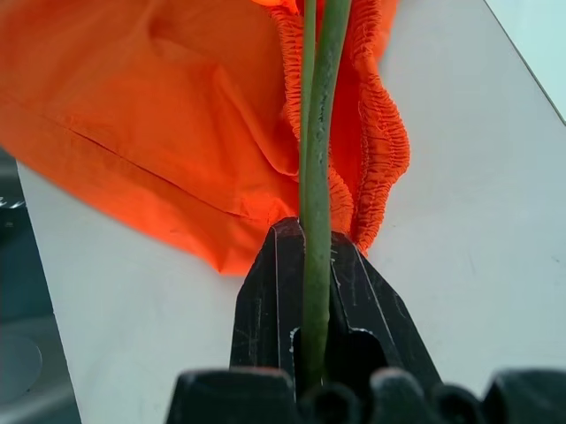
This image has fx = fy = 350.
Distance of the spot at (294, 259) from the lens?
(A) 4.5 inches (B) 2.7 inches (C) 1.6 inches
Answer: (B) 2.7 inches
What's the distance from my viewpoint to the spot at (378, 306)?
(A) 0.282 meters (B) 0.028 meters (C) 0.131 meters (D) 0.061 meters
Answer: (D) 0.061 meters
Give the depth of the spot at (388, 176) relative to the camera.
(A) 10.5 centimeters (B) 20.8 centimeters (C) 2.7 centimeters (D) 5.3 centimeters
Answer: (A) 10.5 centimeters
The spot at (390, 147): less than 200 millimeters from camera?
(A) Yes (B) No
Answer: (A) Yes
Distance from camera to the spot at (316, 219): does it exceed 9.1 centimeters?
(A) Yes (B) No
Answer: (B) No
